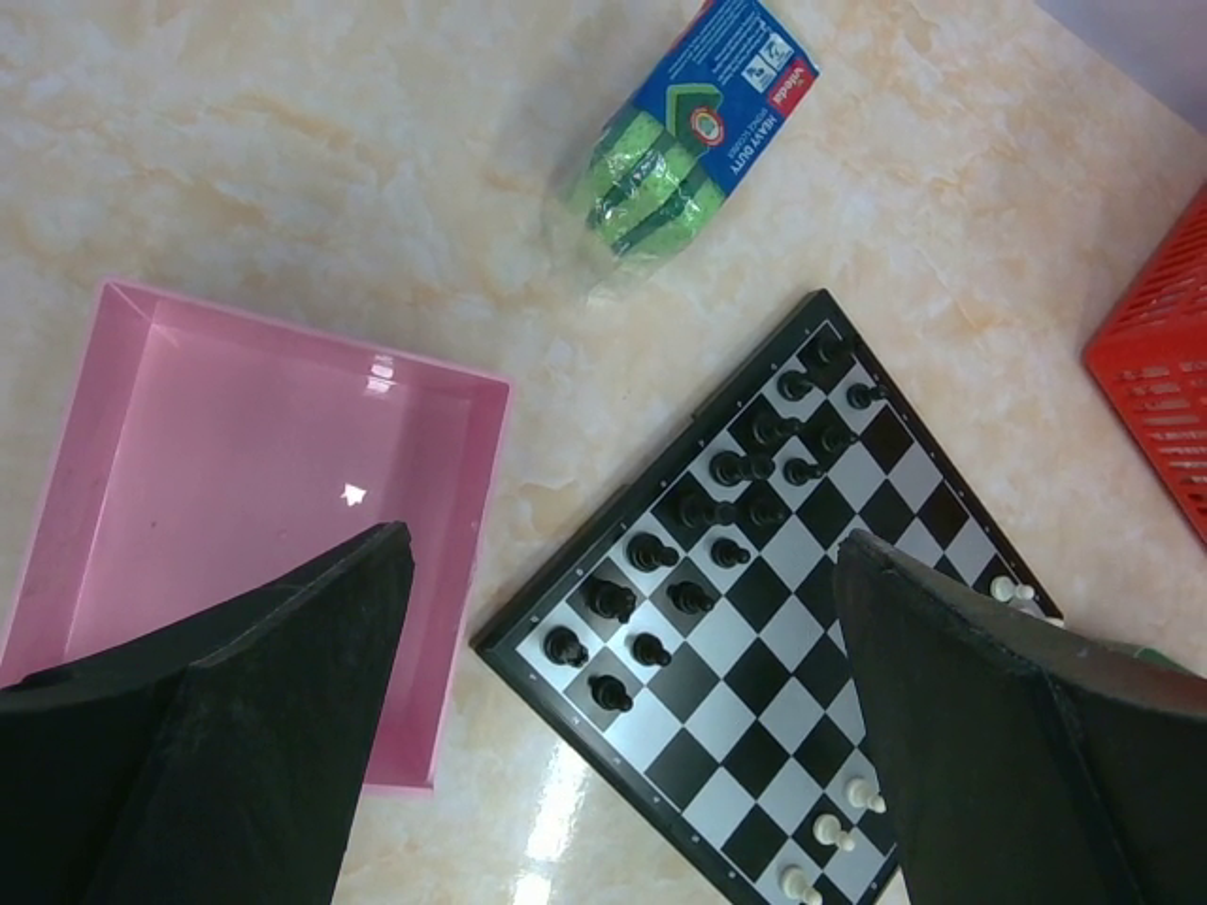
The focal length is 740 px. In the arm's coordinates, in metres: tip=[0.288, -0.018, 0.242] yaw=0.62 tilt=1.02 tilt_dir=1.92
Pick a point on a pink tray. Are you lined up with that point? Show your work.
Pink tray: pixel (227, 510)
Where the gripper would land if lowered vertically: (460, 536)
Error right in the image ≈ -0.092 m
Error up in the image ≈ 0.010 m
Image right, in the arm's axes = (cos(yaw), sin(yaw)) = (cos(0.62), sin(0.62)) = (0.814, 0.581)
Image up, in the arm's axes = (-sin(yaw), cos(yaw)) = (-0.581, 0.814)
Move = error right · image right + error up · image up = -0.092 · (0.814, 0.581) + 0.010 · (-0.581, 0.814) = (-0.081, -0.045) m
New position = tip + move = (0.288, -0.018) + (-0.081, -0.045) = (0.207, -0.063) m
Distance to move = √((-0.081)² + (-0.045)²) = 0.093 m
Lined up (within 0.02 m)? 0.093 ≥ 0.02, so no
